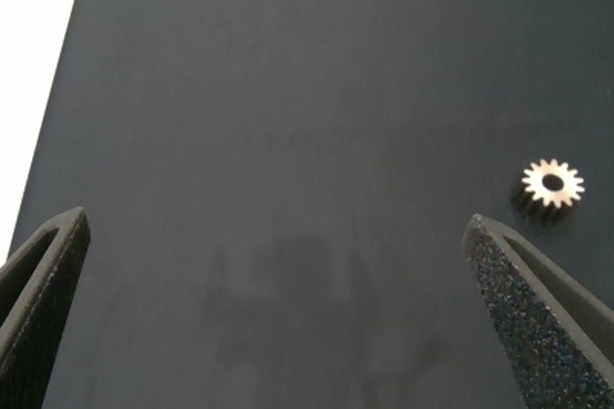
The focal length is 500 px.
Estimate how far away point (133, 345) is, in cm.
38.2
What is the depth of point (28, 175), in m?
0.469
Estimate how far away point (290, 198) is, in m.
0.423
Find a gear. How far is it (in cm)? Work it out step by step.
Location: (550, 189)
Edge pixels: (541, 218), (559, 164)
Size in pixels = √((559 - 541)² + (218 - 164)²) = 57 px
Physical size ≈ 4.3 cm
Depth = focal length · physical size / size in pixels = 500 · 4.3 / 57 = 37.7 cm
